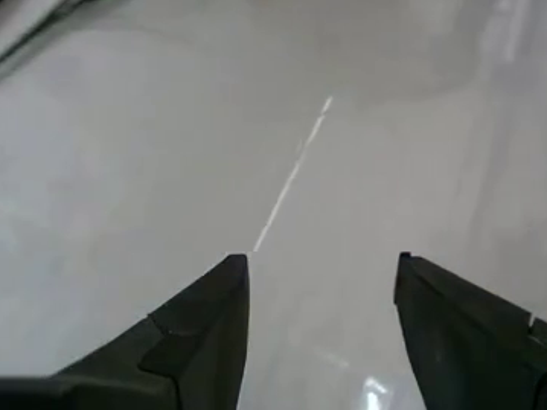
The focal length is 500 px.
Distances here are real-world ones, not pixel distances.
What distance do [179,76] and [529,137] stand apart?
0.23 m

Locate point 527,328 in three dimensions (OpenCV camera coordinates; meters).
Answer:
(0.037, 0.018, 0.071)

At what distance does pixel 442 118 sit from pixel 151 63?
19.4 centimetres

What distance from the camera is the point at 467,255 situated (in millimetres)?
281

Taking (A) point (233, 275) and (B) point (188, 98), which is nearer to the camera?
(A) point (233, 275)

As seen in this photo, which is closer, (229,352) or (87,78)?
(229,352)

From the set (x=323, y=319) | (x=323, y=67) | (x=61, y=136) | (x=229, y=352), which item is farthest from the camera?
(x=323, y=67)

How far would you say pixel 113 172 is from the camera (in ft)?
0.94

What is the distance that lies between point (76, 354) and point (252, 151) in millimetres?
145

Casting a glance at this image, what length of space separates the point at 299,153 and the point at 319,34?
99 mm

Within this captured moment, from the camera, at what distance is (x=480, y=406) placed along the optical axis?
0.233 ft

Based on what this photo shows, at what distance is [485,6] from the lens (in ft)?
1.20

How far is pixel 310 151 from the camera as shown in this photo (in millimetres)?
302

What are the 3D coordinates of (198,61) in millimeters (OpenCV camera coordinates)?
(-49, -95, 325)

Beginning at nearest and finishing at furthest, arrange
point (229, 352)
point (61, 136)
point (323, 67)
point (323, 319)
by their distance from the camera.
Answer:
point (229, 352)
point (323, 319)
point (61, 136)
point (323, 67)

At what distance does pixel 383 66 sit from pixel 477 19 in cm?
9.2

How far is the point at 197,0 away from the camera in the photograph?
1.142 ft

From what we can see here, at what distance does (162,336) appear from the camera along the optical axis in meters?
0.07

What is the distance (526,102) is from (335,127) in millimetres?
136

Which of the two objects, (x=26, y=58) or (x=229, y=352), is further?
(x=26, y=58)

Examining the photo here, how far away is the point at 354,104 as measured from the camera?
0.32m

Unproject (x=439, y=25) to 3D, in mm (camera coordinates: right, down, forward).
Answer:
(122, -132, 354)

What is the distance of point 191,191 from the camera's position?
286 millimetres
